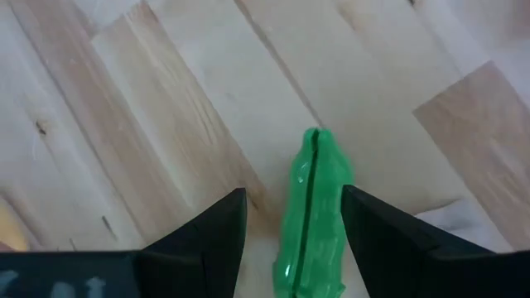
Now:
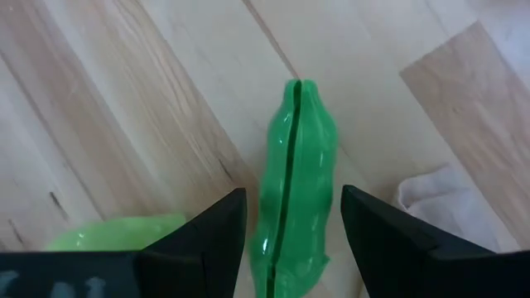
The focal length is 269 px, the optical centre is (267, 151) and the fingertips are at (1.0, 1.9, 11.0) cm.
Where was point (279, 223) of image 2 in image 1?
[299, 251]
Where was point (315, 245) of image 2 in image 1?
[332, 273]
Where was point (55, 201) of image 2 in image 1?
[106, 224]
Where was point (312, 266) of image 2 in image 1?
[330, 292]
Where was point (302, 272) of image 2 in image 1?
[321, 296]
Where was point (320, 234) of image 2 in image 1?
[337, 265]
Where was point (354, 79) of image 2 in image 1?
[369, 118]
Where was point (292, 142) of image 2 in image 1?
[311, 181]
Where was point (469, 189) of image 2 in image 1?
[483, 224]
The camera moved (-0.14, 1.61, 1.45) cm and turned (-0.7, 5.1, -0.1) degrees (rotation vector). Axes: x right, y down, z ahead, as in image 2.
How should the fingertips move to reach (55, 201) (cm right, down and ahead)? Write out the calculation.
Same point in image 1: (106, 224)
Lens distortion: small
Corrected for the turn = (106, 224) rotated by (0.7, -5.1, 0.1) degrees = (72, 224)
Shift in y = 224 - 201 = 23 px
Pixels from centre = 224 - 151 = 73 px
Depth = (focal length * move down - pixels from centre * move ahead) / shift = (269 * 1.61 - 73 * 1.45) / 23 = (433.09 - 105.85) / 23 = 327.24 / 23 = 14.2 cm
Right of the camera: about -11.4 cm
Down from the camera: about 2.7 cm
From the fingertips = (right, down, depth) - fingertips = (-11.4, 2.7, 14.2) - (1.0, 1.9, 11.0) = (-12.4, 0.8, 3.2) cm
Between the fingers? no
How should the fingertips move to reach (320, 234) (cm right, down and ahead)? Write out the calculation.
Same point in image 1: (337, 265)
Lens distortion: small
Corrected for the turn = (337, 265) rotated by (0.7, -5.1, 0.1) degrees = (311, 259)
Shift in y = 259 - 234 = 25 px
Pixels from centre = 259 - 151 = 108 px
Depth = (focal length * move down - pixels from centre * move ahead) / shift = (269 * 1.61 - 108 * 1.45) / 25 = (433.09 - 156.6) / 25 = 276.49 / 25 = 11.1 cm
Right of the camera = (x - centre x) * depth / focal length = (320 - 267) * 11.1 / 269 = 2.2 cm
Down from the camera = (y - centre y) * depth / focal length = (234 - 151) * 11.1 / 269 = 3.4 cm
From the fingertips = (right, down, depth) - fingertips = (2.2, 3.4, 11.1) - (1.0, 1.9, 11.0) = (1.2, 1.5, 0.1) cm
Between the fingers? maybe
